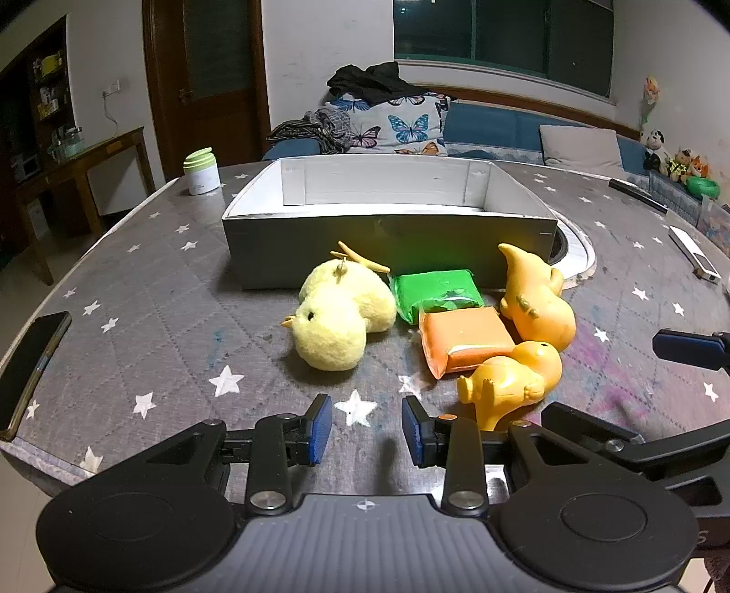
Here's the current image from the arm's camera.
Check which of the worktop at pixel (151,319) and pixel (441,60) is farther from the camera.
pixel (441,60)
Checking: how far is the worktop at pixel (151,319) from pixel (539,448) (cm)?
30.9 centimetres
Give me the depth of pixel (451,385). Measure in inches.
8.3 inches
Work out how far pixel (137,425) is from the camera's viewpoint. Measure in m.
0.183 metres
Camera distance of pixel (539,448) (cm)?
8.4 centimetres
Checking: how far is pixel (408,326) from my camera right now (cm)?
25.3 centimetres
